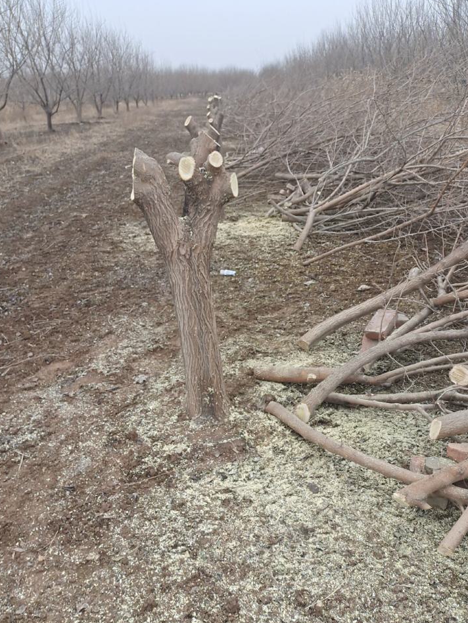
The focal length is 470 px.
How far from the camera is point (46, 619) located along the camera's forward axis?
5.56 ft

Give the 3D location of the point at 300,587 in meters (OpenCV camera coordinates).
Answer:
(0.25, 1.06, 1.79)

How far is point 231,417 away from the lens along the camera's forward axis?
2730 mm

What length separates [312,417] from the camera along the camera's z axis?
268 cm

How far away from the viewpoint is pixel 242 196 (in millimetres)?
7621

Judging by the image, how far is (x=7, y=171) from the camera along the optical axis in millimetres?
10665

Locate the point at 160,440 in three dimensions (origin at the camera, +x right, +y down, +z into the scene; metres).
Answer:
(-0.41, 0.71, 2.58)

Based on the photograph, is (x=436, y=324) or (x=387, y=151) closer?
(x=436, y=324)

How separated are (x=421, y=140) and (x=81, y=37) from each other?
2694cm

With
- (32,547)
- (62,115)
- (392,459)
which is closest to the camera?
(32,547)

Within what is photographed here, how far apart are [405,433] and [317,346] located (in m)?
1.03

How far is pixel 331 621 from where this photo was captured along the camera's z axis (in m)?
1.67

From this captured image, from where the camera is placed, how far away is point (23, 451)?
99.6 inches

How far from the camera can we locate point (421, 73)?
7.02 meters

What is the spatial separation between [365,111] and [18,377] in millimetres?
5829

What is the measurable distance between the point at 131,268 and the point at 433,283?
9.92ft

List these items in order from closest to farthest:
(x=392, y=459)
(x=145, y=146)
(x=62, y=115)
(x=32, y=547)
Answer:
(x=32, y=547) → (x=392, y=459) → (x=145, y=146) → (x=62, y=115)

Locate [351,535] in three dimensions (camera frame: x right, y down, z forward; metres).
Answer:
(0.50, 0.96, 1.99)

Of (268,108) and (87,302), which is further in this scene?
(268,108)

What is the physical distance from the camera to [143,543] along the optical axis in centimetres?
198

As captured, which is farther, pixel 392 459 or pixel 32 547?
pixel 392 459

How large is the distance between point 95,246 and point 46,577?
4.43 m

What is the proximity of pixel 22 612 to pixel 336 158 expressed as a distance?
6646 millimetres
